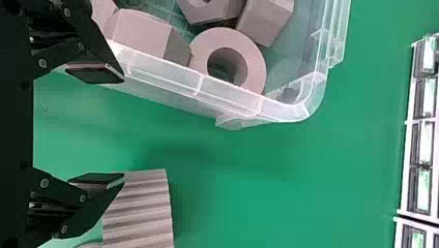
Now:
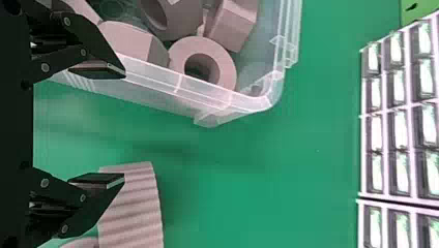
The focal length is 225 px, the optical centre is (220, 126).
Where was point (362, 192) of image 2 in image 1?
[402, 210]
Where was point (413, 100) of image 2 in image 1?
out of view
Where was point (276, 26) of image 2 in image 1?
[320, 17]
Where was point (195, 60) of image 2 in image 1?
[220, 55]
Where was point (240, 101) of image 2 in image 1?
[271, 109]
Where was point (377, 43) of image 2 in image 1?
[435, 37]
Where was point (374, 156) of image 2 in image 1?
[421, 170]
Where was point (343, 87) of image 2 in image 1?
[387, 88]
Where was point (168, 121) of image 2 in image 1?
[187, 120]
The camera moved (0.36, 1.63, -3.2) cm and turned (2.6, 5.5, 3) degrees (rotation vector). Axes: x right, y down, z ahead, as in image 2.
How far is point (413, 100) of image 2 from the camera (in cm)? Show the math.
Same point in image 1: out of view, so can't triangulate
Estimated depth ≈ 38.6 cm
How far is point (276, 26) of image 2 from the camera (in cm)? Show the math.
Same point in image 1: (320, 17)
Lens distortion: small
With the camera's turn undone = (320, 17) rotated by (-2.6, -5.5, -3) degrees = (288, 29)
Disparity in x = 288 - 276 = 12 px
Pixels from centre = 288 - 220 = 68 px
Depth = (focal length · move right - pixels from centre · move ahead) / disparity = (225 · 0.36 - 68 · (-3.2)) / 12 = (81 - (-217.6)) / 12 = 298.6 / 12 = 24.9 cm
